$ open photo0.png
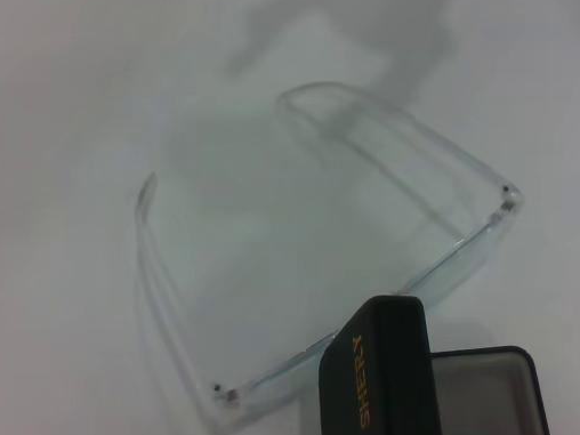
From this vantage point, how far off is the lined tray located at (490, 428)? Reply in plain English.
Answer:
Around 27.5cm.
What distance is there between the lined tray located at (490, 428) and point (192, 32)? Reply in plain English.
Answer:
Estimated: 27.1cm.
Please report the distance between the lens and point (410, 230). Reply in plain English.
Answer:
Roughly 33.4cm.
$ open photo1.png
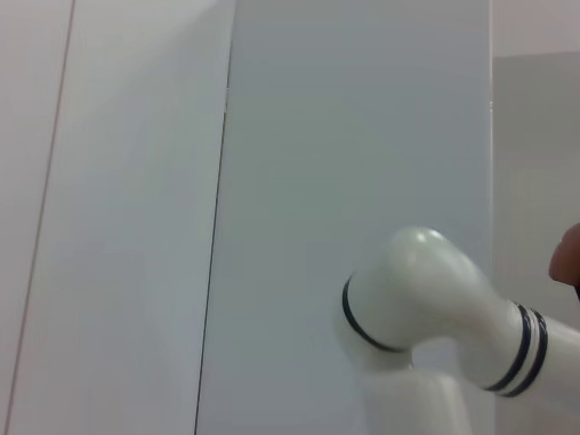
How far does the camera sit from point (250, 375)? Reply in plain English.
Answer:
I'd estimate 96.2cm.
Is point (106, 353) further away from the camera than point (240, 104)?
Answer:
No
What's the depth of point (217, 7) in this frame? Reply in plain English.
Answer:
Looks like 106.1cm.
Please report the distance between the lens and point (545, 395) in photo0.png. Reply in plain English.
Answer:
The depth is 29.3cm.
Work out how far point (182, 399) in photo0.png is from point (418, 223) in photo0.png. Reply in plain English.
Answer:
approx 13.9cm
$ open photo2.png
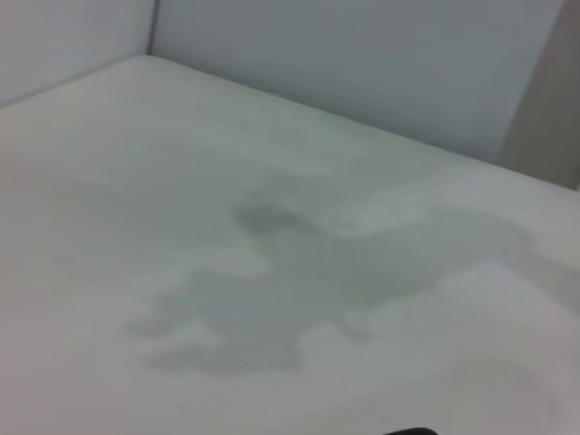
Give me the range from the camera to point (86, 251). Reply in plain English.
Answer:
Depth: 39.5cm.
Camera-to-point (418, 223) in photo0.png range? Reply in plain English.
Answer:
33.5cm from the camera.
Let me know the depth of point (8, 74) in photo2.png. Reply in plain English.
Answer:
About 54.0cm.
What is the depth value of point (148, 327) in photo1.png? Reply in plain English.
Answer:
It's roughly 83.4cm from the lens.
